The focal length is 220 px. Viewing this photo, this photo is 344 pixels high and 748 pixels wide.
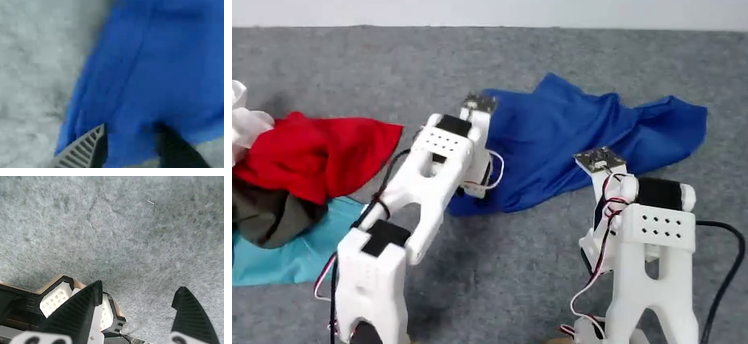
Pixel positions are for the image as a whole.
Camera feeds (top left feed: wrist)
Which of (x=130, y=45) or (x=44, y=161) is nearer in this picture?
(x=130, y=45)

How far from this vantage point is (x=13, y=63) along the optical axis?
129mm

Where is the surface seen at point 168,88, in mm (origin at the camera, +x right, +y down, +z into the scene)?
(34, 2, 131)

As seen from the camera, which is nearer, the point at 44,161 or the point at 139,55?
the point at 139,55

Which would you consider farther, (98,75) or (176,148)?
(98,75)

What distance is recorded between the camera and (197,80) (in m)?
0.128

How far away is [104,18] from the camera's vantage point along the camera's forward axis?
121 mm

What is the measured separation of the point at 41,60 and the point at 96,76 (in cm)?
3.2

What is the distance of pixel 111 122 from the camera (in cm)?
13.8

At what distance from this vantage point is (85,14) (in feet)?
0.396

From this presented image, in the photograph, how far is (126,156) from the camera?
141mm

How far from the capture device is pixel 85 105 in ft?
0.446

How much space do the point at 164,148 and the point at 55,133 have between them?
0.239ft

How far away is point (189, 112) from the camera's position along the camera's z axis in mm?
135

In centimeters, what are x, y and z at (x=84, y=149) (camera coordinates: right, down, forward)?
(-1.3, 3.1, 10.3)

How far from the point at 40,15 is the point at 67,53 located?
0.024 meters

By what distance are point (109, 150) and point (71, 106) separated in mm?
37

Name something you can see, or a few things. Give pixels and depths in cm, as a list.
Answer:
- blue shirt [190, 50]: 12.3 cm
